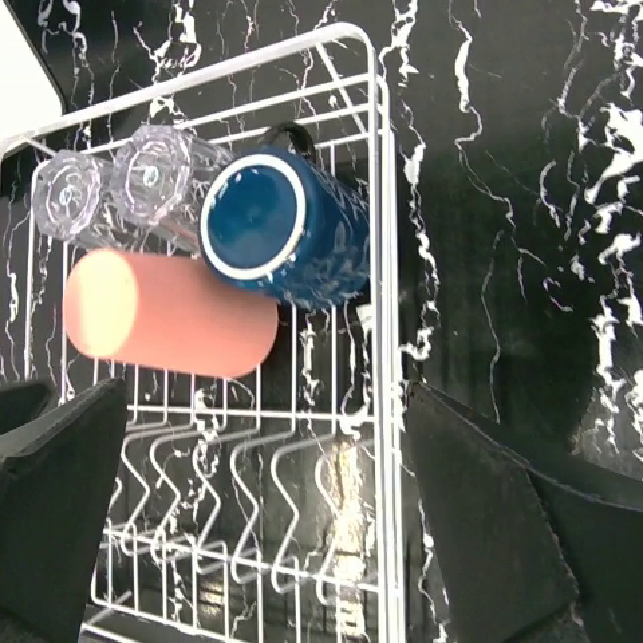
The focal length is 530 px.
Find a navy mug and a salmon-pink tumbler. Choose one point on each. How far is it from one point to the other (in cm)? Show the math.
Navy mug: pixel (284, 231), depth ~ 28.2 cm
Salmon-pink tumbler: pixel (153, 311), depth ~ 28.3 cm
Difference in the image plane ~ 8.3 cm
Depth difference = 28.3 - 28.2 = 0.1 cm
Distance = sqrt(difference in the image plane**2 + depth difference**2) = sqrt(8.3**2 + 0.1**2) = 8.3 cm
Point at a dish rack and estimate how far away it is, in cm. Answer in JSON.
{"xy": [255, 523], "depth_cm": 40.7}
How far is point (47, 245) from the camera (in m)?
0.537
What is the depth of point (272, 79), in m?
0.419
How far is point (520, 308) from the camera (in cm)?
32.6
